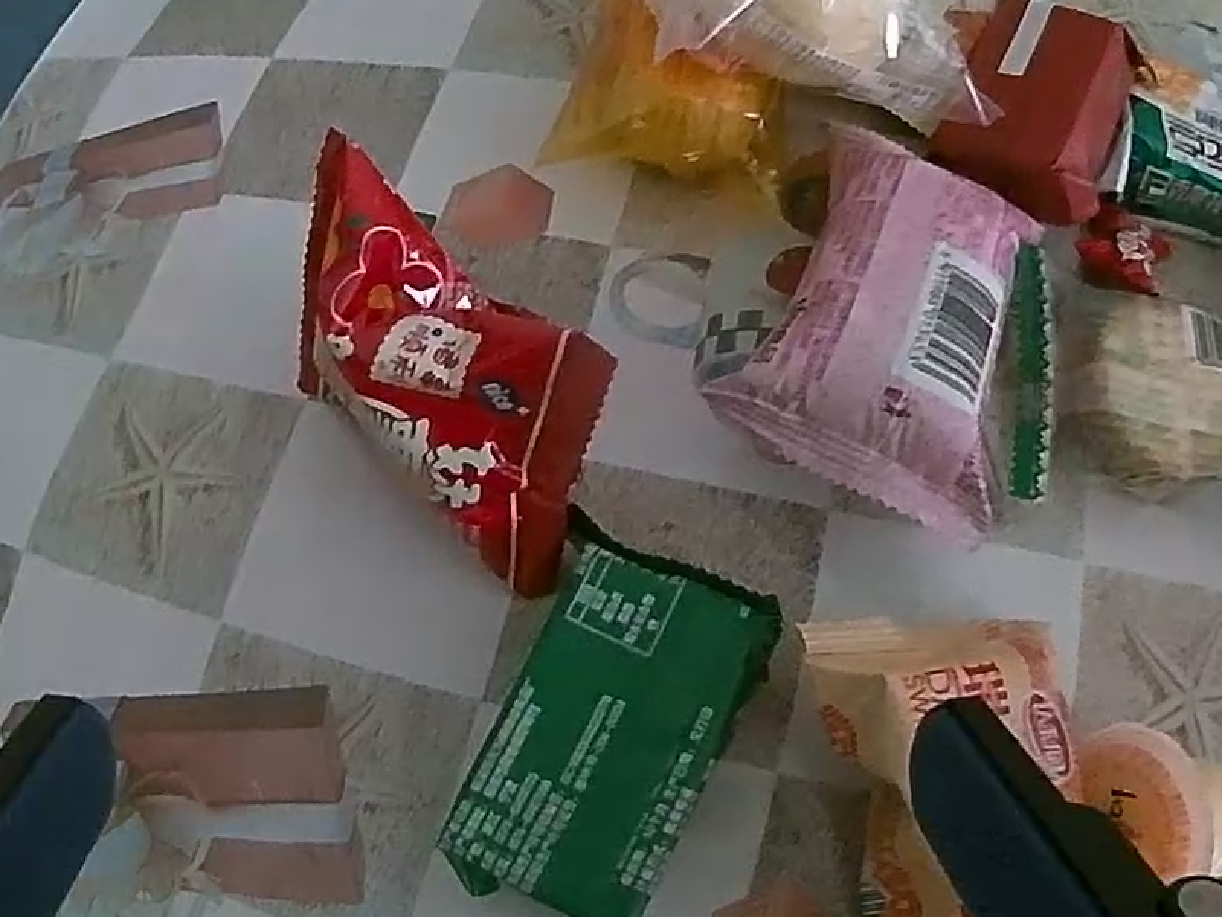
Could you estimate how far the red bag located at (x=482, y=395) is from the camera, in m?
0.171 m
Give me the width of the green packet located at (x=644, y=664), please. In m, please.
0.040 m
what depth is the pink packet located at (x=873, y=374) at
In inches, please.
6.9 in
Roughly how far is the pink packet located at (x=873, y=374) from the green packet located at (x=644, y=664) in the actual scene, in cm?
7.2 cm
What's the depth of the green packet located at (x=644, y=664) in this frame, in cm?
17.1 cm
